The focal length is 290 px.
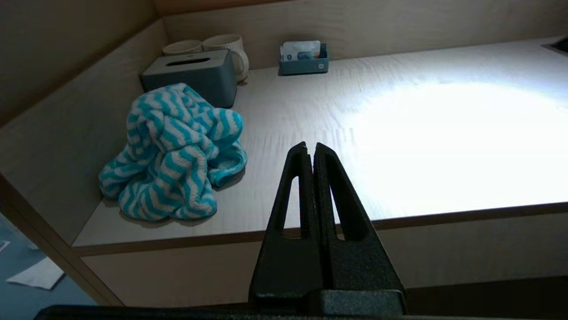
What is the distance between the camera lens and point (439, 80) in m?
0.586

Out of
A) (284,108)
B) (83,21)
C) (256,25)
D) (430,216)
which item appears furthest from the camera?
(256,25)

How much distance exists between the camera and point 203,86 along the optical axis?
0.537 m

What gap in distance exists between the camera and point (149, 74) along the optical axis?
519mm

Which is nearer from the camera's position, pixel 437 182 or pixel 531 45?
pixel 437 182

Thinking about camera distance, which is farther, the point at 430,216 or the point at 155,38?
the point at 155,38

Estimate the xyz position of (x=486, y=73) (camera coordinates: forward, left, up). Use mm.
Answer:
(590, -415, 186)

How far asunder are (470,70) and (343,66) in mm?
272

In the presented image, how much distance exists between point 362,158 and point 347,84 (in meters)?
0.258

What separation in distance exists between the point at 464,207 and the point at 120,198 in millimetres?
415

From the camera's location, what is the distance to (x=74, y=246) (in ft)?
1.121

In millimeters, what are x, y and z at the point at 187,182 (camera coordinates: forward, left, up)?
(345, 117, -23)

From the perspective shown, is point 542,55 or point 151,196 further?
point 542,55

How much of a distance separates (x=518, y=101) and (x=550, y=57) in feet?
0.793

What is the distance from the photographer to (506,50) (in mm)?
673

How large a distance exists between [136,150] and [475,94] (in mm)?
575

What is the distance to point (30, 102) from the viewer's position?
12.28 inches

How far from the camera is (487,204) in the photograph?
325mm

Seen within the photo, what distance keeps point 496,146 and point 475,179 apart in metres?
0.091

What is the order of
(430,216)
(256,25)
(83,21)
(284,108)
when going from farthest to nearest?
(256,25) > (284,108) > (83,21) > (430,216)

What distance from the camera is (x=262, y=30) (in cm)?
67.7

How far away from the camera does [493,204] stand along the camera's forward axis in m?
0.325

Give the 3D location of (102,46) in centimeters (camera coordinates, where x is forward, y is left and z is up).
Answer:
(45.2, 29.2, 18.6)
